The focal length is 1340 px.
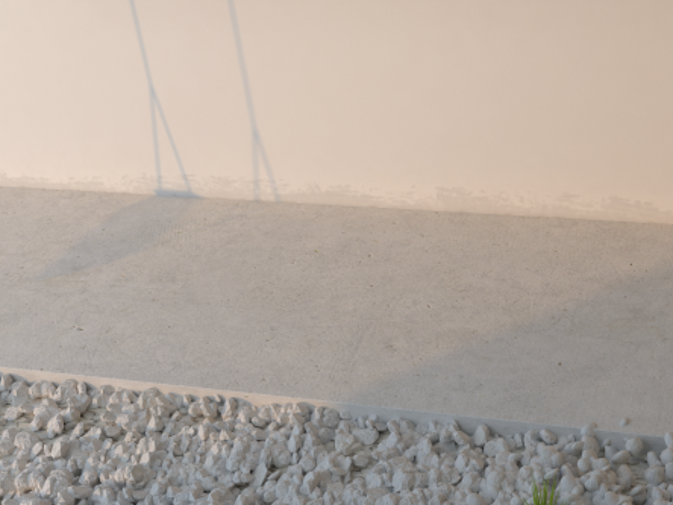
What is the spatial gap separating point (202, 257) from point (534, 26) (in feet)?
3.85

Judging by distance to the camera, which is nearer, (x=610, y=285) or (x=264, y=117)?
(x=610, y=285)

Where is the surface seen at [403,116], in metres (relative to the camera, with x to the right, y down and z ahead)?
(0.20, -0.40, 4.05)

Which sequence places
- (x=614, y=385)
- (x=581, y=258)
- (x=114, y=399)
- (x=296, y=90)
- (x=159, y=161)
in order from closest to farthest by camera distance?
(x=614, y=385), (x=114, y=399), (x=581, y=258), (x=296, y=90), (x=159, y=161)

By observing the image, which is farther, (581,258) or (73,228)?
(73,228)

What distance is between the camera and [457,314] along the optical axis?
354 cm

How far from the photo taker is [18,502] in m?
3.04

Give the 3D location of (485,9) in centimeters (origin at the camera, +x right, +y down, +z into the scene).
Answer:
(42, -66, 380)

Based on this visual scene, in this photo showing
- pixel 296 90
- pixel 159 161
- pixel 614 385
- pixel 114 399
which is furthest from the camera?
pixel 159 161

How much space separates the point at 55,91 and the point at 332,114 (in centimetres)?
96

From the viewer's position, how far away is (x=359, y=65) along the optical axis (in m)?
4.03

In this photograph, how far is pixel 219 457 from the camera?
10.3ft

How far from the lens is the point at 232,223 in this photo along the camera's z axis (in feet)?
14.0

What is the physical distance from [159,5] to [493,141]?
1085mm

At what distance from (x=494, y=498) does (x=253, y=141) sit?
1.80 metres

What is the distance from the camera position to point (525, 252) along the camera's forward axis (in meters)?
3.81

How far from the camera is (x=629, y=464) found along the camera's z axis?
2.91m

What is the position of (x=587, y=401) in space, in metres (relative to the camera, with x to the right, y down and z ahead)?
(0.58, 0.34, 3.07)

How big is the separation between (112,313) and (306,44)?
98cm

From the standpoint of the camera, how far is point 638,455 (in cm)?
293

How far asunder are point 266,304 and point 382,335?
16.0 inches

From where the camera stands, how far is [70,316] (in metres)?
3.83

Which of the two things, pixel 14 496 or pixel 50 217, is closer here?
pixel 14 496
